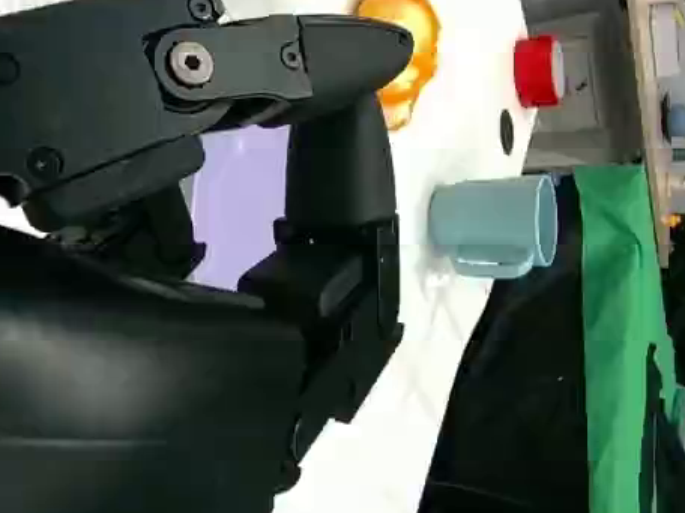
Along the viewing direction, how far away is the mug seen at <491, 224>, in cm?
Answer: about 48.1 cm
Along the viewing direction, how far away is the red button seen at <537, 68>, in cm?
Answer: about 76.0 cm
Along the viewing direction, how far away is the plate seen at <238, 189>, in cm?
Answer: about 30.7 cm
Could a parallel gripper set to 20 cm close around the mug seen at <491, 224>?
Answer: yes
